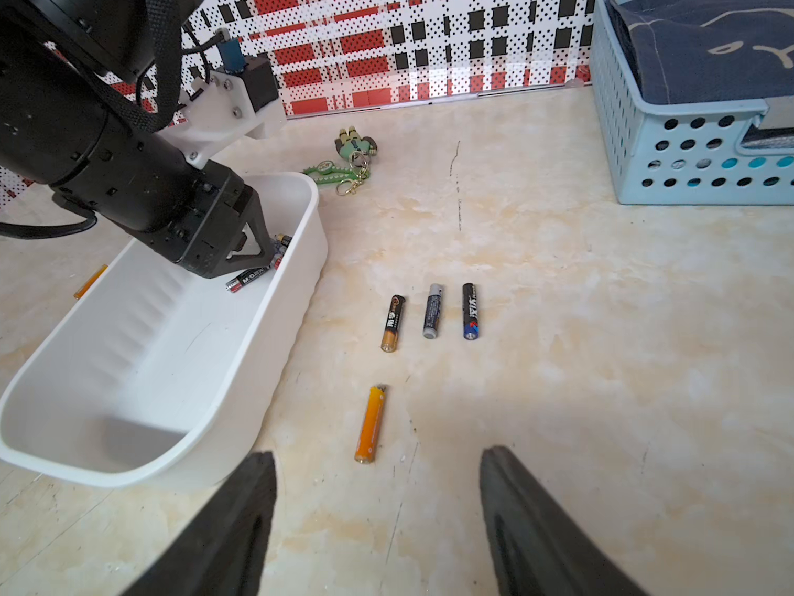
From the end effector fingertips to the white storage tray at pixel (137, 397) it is 10.5 inches.
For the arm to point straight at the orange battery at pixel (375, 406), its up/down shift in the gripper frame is 3.3 inches down.
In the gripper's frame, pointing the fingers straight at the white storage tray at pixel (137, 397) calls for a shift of 7.5 inches left and 4.6 inches down.
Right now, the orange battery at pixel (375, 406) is 5.3 inches from the gripper tips.
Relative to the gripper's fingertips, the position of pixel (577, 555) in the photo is lower.
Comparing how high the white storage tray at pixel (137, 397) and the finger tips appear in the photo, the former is higher.
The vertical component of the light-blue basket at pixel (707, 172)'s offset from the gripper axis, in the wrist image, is 1.4 inches up.
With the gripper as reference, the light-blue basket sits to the right.
